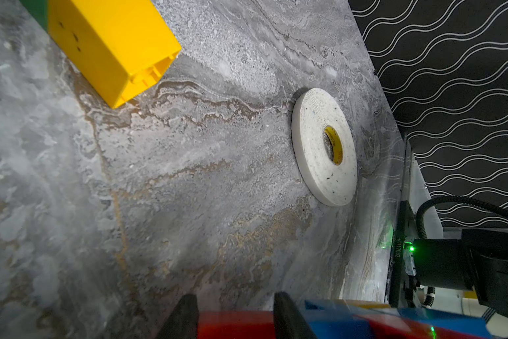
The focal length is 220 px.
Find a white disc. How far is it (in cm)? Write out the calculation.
Location: (318, 121)
Opposite edges: (311, 89), (337, 205)
Size in the image = √((337 - 311)² + (205 - 89)²) = 119 px
True size ≈ 11.5 cm
Depth = focal length · true size / size in the image = 220 · 11.5 / 119 = 21.3 cm
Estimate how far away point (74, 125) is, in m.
0.099
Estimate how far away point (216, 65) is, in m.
0.162
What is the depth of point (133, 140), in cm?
11.4
